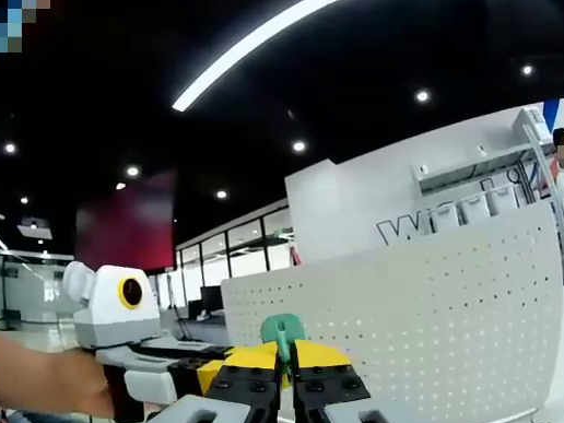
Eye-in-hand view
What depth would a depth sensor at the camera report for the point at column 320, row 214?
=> Approximately 295.1 centimetres.
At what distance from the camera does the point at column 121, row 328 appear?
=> Close to 12.8 centimetres.
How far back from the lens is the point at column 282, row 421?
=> Somewhere near 37.2 centimetres.
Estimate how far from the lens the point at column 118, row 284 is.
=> 14.3 centimetres.
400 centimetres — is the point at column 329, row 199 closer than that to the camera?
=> Yep.
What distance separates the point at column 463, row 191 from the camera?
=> Roughly 206.6 centimetres.
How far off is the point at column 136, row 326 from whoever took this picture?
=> Somewhere near 14.2 centimetres.
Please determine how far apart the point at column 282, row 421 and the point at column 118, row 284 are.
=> It comes to 50.3 centimetres.
